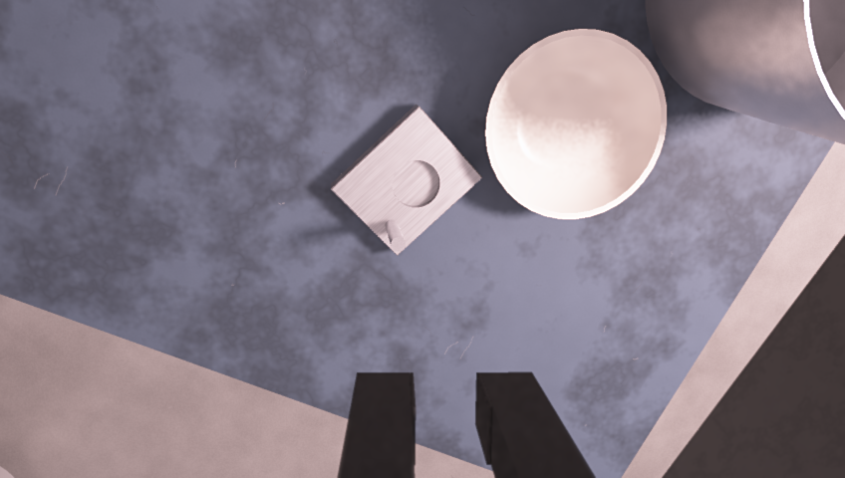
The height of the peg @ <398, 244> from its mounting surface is 0.033 m.
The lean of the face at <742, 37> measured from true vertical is 4 deg.
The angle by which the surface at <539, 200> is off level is 62 deg.
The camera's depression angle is 72 deg.
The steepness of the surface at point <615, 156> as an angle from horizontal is 46 deg.
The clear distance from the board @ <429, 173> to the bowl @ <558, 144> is 0.011 m.
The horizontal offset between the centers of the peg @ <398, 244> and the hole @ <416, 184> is 0.025 m.
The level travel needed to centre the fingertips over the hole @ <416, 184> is 0.021 m.
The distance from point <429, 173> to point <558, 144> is 0.071 m.
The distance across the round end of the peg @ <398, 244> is 0.007 m.
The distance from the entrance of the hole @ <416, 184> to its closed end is 0.004 m.
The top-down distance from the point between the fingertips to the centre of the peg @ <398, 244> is 0.018 m.
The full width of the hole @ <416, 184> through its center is 0.025 m.
